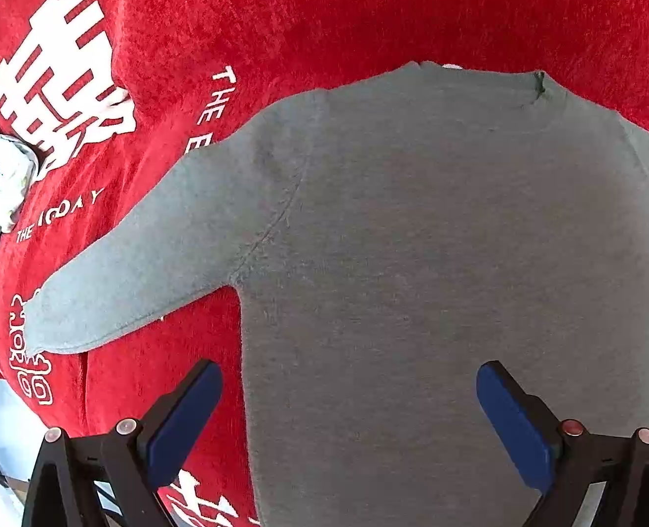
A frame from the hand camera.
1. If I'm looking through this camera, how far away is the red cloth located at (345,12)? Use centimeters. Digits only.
20.4
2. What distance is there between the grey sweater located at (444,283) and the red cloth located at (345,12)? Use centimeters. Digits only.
24.6
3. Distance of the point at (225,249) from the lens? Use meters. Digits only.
0.220
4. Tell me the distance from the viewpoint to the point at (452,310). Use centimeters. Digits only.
17.6
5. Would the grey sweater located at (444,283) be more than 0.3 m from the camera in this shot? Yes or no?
No.
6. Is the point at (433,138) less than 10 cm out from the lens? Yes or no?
No.
